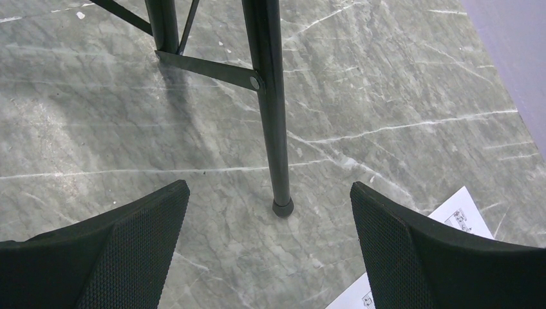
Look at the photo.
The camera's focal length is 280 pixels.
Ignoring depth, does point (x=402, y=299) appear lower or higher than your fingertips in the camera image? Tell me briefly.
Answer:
In the camera image, point (x=402, y=299) appears lower than the fingertips.
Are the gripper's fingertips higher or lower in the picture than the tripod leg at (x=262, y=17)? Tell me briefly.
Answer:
In the picture, the gripper's fingertips appear lower than the tripod leg at (x=262, y=17).
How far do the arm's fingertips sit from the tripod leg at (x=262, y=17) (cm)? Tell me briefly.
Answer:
Close to 8.3 centimetres.
